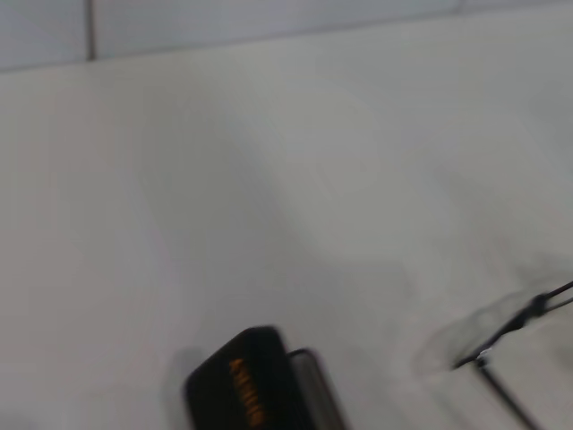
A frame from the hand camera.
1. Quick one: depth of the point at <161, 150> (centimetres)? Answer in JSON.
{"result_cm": 51.2}
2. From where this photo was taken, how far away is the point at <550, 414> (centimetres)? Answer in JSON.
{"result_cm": 42.6}
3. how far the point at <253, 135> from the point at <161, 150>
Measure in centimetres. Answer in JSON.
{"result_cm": 9.0}
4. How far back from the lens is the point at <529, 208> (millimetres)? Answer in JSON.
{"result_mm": 527}
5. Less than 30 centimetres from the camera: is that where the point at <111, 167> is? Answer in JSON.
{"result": false}
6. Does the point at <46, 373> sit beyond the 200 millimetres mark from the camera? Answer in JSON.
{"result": true}
